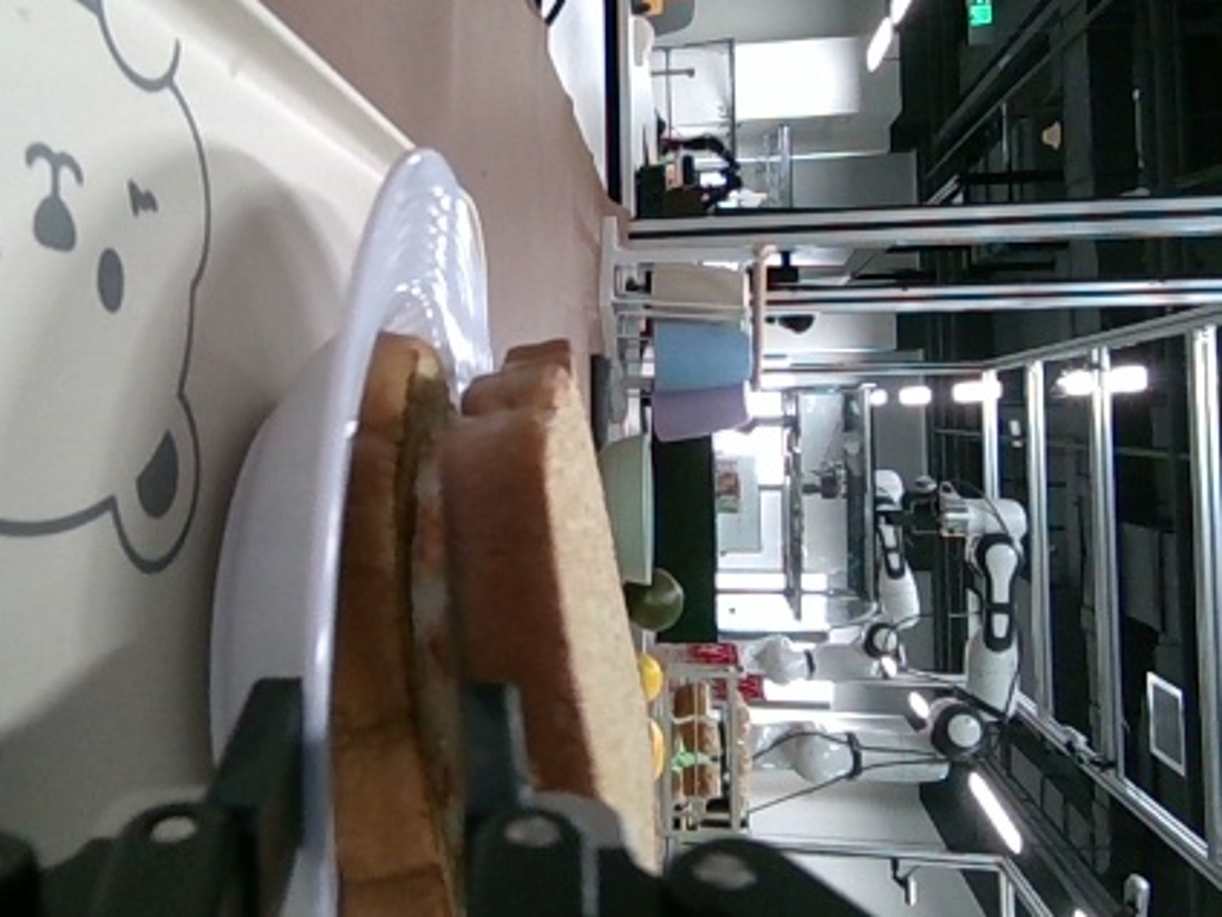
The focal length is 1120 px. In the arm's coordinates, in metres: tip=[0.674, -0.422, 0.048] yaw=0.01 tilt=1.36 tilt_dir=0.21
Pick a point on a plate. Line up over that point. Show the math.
Plate: pixel (422, 269)
Spot straight below the gripper: (73, 770)
Error right in the image ≈ 0.084 m
Error up in the image ≈ 0.093 m
Image right, in the arm's axes = (cos(yaw), sin(yaw)) = (cos(0.01), sin(0.01)) = (1.000, 0.010)
Image up, in the arm's axes = (-sin(yaw), cos(yaw)) = (-0.010, 1.000)
Move = error right * image right + error up * image up = 0.084 * (1.000, 0.010) + 0.093 * (-0.010, 1.000) = (0.083, 0.094) m
Goal = tip + move = (0.674, -0.422) + (0.083, 0.094) = (0.757, -0.328) m
Length of the move = sqrt(0.083^2 + 0.094^2) = 0.125 m
Lined up to begin with (within 0.02 m)? 0.125 >= 0.02, so no
